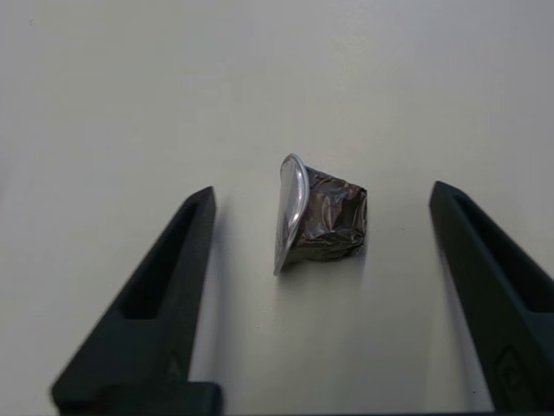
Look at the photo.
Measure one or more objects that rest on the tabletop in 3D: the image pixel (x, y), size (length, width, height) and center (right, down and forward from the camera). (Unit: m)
brown coffee capsule: [322, 216], [0.033, 0.025, 0.026], [0.014, 0.004, 0.115] m

